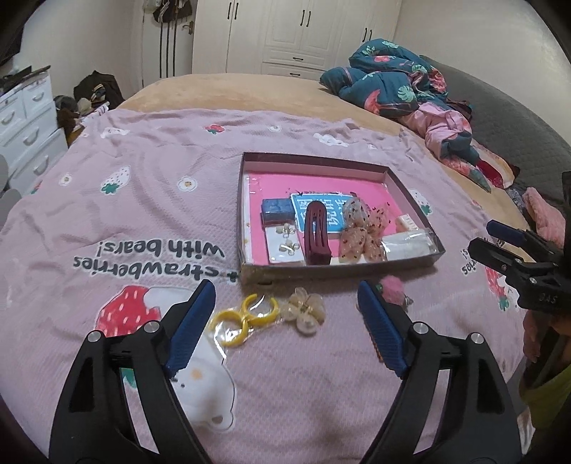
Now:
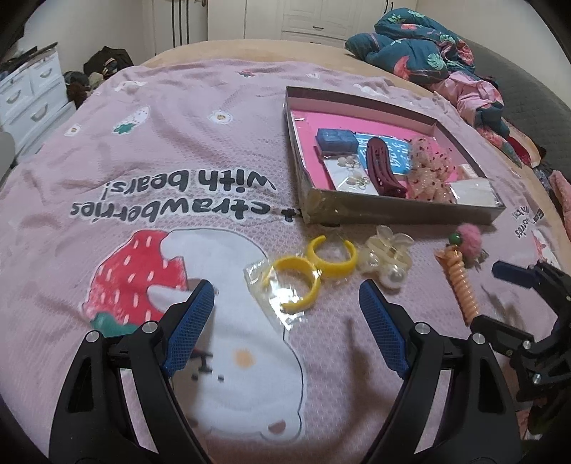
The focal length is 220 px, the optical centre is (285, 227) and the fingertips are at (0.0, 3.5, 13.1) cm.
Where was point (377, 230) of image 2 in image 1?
[295, 291]
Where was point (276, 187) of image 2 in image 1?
[225, 254]
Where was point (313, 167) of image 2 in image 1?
[255, 236]
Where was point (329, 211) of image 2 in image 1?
[259, 277]
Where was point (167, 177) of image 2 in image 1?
[145, 244]
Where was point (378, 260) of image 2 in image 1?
[294, 313]
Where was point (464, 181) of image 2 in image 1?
[398, 234]
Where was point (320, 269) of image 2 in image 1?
[247, 321]
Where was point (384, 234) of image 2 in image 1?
[300, 294]
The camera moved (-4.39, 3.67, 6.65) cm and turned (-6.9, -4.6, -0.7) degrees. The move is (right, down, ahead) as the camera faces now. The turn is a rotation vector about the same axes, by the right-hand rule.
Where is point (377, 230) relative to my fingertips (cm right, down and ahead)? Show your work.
Match in image 1: (295, 291)
Lens distortion: too large to triangulate
Estimated depth: about 16.0 cm
Right of the camera: about 7.2 cm
Down from the camera: about 0.2 cm
Offset = (right, down, depth) - fingertips = (7.2, 0.2, 16.0) - (0.0, 3.5, 13.1) = (7.2, -3.3, 2.9) cm
Is that point where the fingertips would close? no
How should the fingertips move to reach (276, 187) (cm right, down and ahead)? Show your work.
Match in image 1: (225, 254)
Lens distortion: small
Corrected for the turn = (225, 254) rotated by (6.9, 4.6, 0.7) degrees = (244, 227)
Shift in y = 227 - 187 = 40 px
Pixels from centre = 227 - 227 = 0 px
Depth = (focal length * move down - pixels from centre * move ahead) / shift = (220 * 3.67 - 0 * 6.65) / 40 = (807.4 - 0) / 40 = 807.4 / 40 = 20.2 cm
Right of the camera = (x - centre x) * depth / focal length = (276 - 285) * 20.2 / 220 = -0.8 cm
Down from the camera = (y - centre y) * depth / focal length = (187 - 227) * 20.2 / 220 = -3.7 cm
Offset = (right, down, depth) - fingertips = (-0.8, -3.7, 20.2) - (0.0, 3.5, 13.1) = (-0.8, -7.2, 7.1) cm
Is that point where the fingertips would close? no
